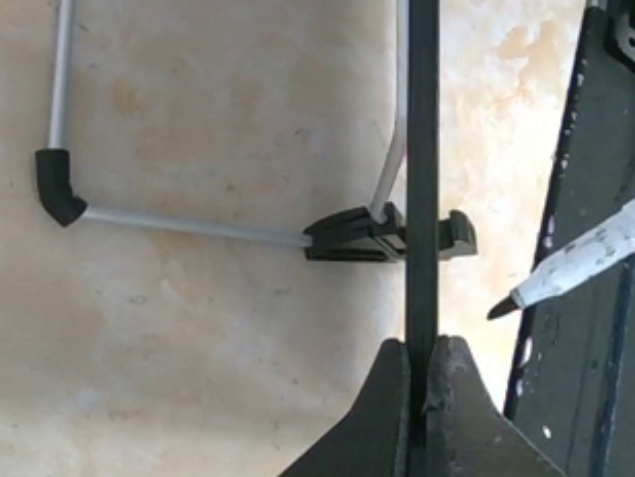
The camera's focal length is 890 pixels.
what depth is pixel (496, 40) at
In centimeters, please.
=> around 44.4 cm
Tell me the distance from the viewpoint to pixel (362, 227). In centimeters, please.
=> around 35.4 cm
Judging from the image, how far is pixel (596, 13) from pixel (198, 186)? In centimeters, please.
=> around 27.5 cm
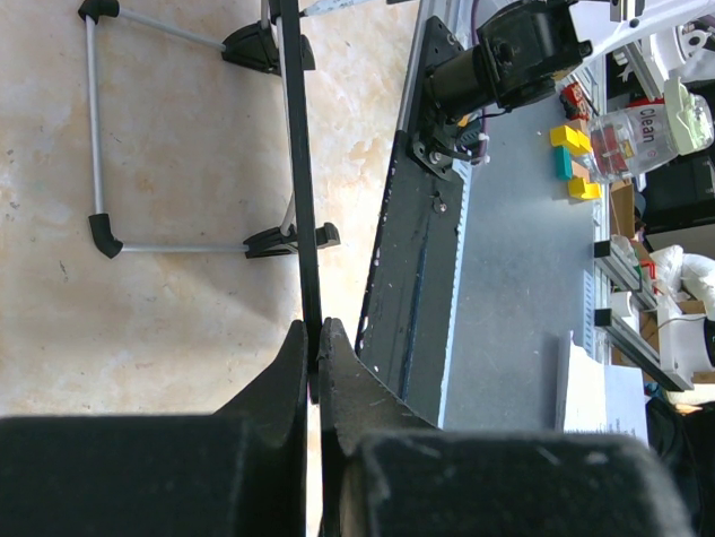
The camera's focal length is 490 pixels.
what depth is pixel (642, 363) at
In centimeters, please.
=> around 92.5 cm
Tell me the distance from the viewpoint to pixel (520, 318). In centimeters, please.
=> around 63.2 cm
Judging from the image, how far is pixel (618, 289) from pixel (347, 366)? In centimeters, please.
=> around 95.6 cm
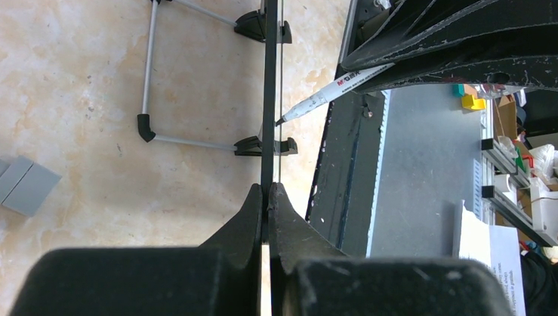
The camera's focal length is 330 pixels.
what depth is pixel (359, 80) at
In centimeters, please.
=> around 19.9 cm
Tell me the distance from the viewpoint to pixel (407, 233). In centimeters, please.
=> around 54.4 cm
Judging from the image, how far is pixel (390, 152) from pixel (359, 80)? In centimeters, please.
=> around 37.9 cm
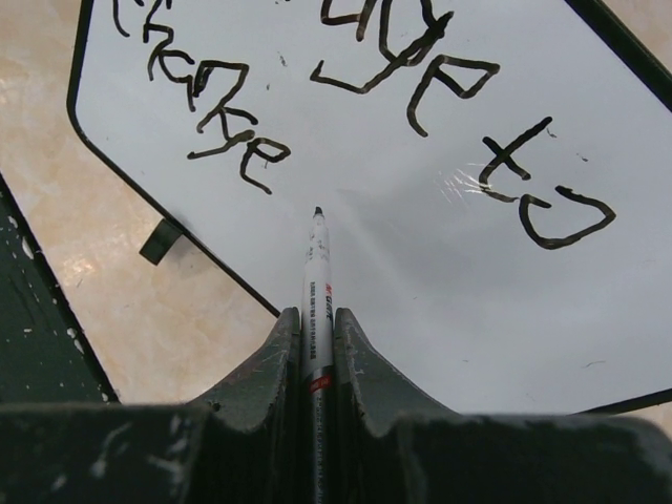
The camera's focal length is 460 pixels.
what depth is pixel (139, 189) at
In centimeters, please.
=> around 26.4 cm
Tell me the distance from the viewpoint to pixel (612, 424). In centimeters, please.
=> around 3.3 cm
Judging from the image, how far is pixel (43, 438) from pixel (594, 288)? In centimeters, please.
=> around 18.7 cm
